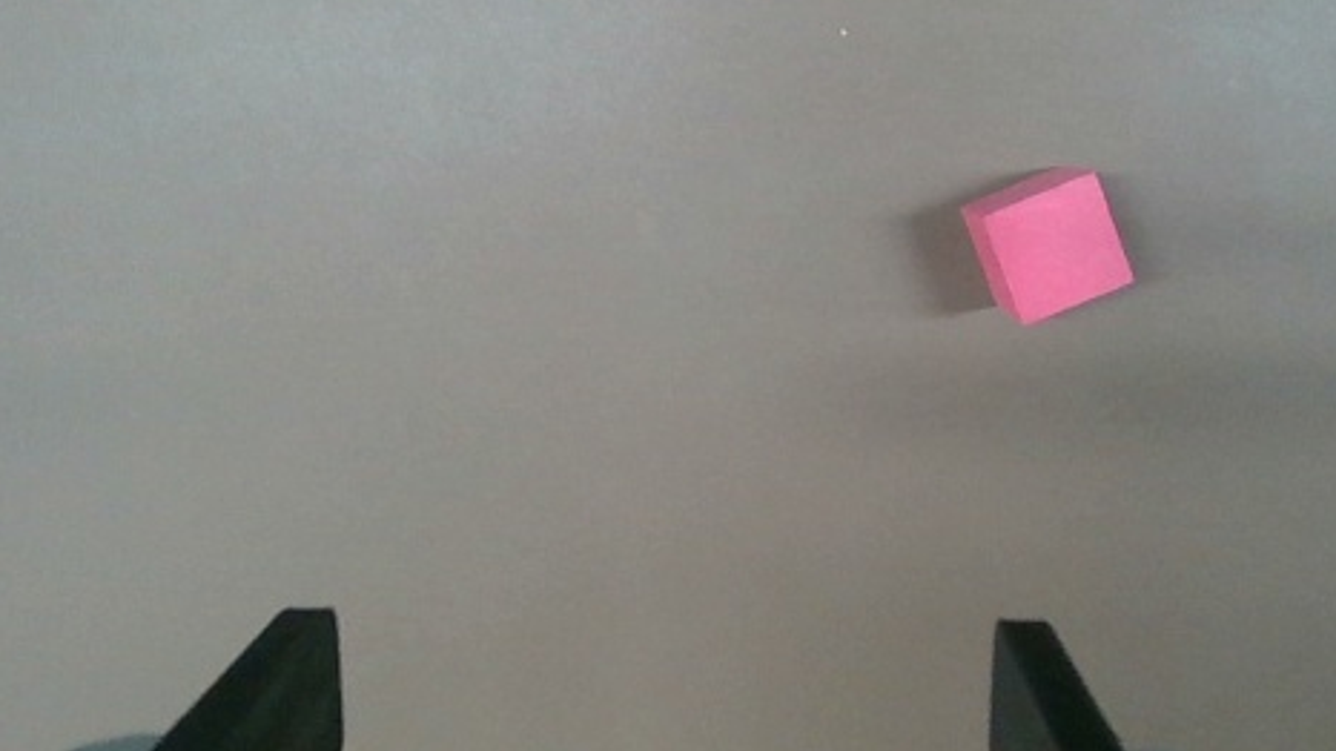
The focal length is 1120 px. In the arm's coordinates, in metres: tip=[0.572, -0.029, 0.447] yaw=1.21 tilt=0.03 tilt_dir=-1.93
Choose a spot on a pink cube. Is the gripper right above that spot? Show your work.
Pink cube: at (1045, 233)
Where the gripper would land: (746, 302)
Gap right in the picture ~ 0.149 m
Gap up in the picture ~ 0.039 m
Picture right, in the arm's axes = (cos(yaw), sin(yaw)) = (cos(1.21), sin(1.21)) = (0.353, 0.936)
Picture up, in the arm's axes = (-sin(yaw), cos(yaw)) = (-0.936, 0.353)
Move = gap right * picture right + gap up * picture up = 0.149 * (0.353, 0.936) + 0.039 * (-0.936, 0.353) = (0.016, 0.153) m
Target = tip + move = (0.572, -0.029) + (0.016, 0.153) = (0.588, 0.124) m
Length of the move = sqrt(0.016**2 + 0.153**2) = 0.154 m
Lined up (within 0.02 m)? 0.154 >= 0.02, so no
